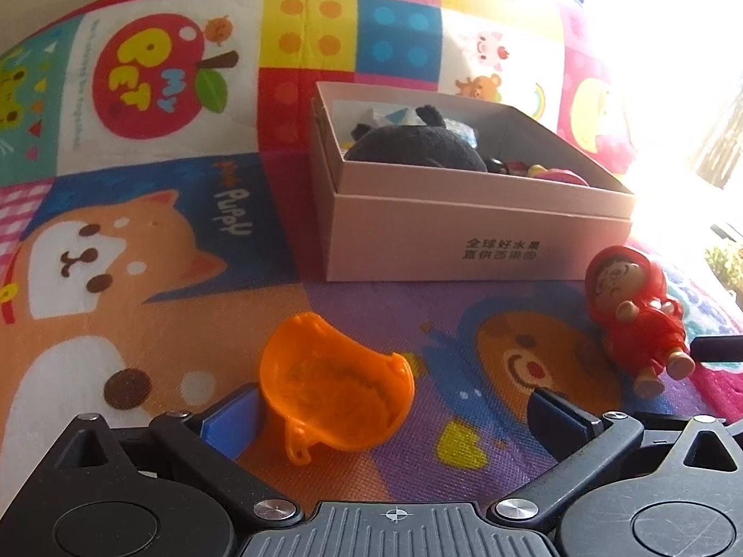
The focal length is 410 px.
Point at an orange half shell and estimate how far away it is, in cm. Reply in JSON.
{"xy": [333, 389], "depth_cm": 13.4}
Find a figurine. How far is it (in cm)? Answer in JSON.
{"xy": [640, 312], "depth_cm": 18.0}
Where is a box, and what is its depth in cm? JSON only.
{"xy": [476, 214], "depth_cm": 20.6}
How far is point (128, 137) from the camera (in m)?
0.294
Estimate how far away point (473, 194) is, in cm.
19.9
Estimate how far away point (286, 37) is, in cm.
33.3
